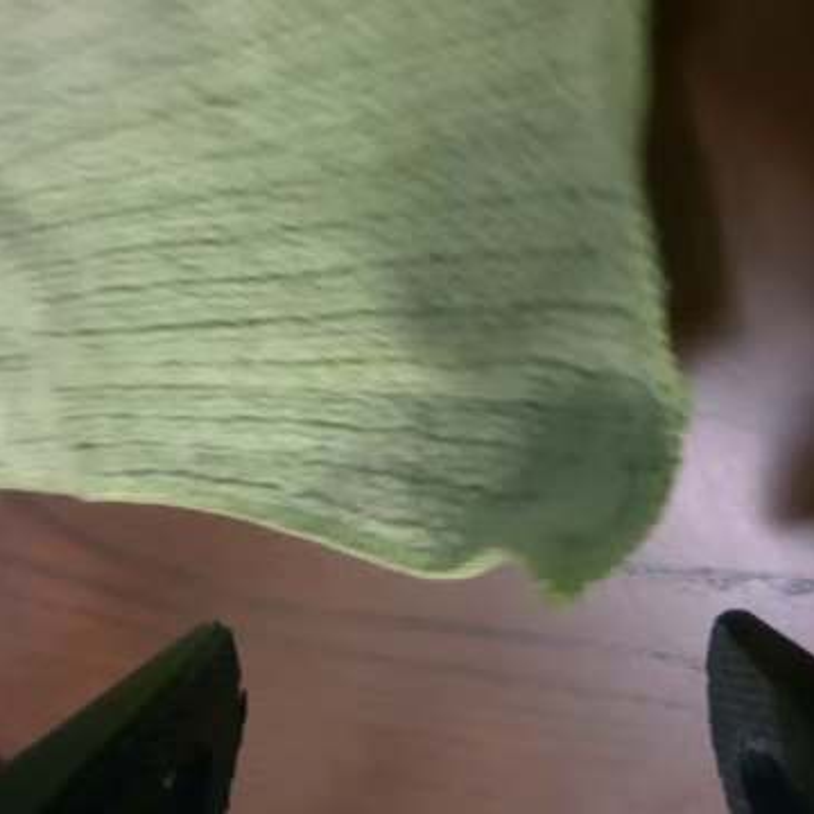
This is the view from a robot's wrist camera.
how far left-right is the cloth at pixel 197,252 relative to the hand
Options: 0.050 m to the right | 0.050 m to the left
0.050 m to the left
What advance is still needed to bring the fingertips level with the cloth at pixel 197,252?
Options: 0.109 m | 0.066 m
0.066 m
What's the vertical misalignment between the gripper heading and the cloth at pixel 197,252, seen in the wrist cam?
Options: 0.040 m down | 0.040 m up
0.040 m up
